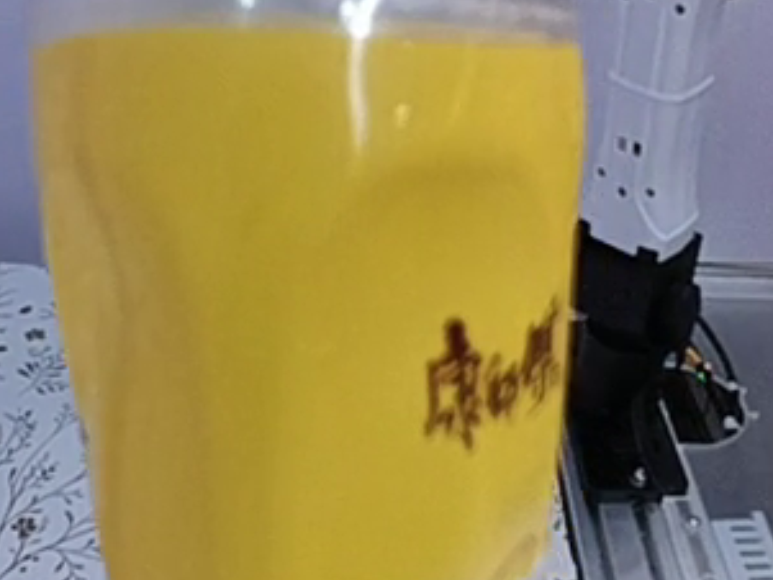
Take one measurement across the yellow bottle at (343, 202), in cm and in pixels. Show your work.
Real size ≈ 3.4 cm
Opposite edges: (42, 202), (576, 202)
Apparent size = 576 − 42 = 534 px
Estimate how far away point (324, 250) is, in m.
0.05
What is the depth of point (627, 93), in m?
0.47
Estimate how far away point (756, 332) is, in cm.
68.2
